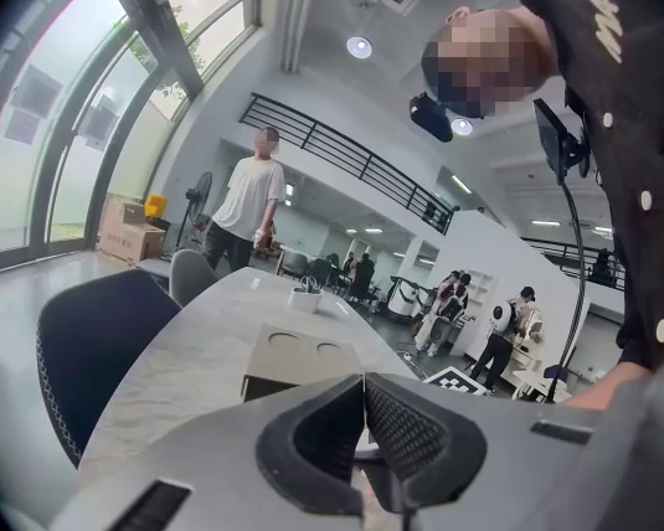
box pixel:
(300, 355)
